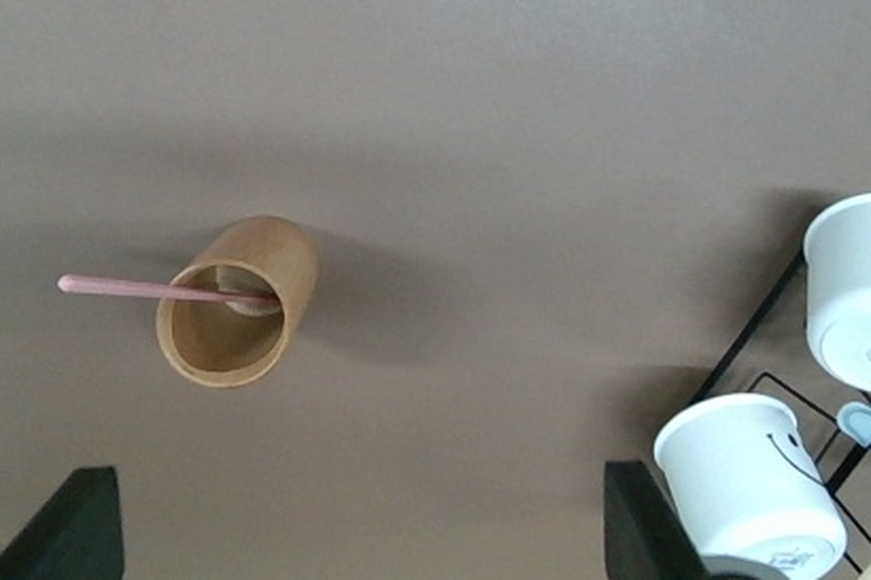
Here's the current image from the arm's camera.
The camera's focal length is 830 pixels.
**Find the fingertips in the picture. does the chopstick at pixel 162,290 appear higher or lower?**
higher

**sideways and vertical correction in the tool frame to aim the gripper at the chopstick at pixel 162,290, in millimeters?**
left: 137 mm, down: 43 mm

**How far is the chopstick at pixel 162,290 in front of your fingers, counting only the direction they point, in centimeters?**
about 31.3 cm

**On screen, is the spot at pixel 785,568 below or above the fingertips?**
below

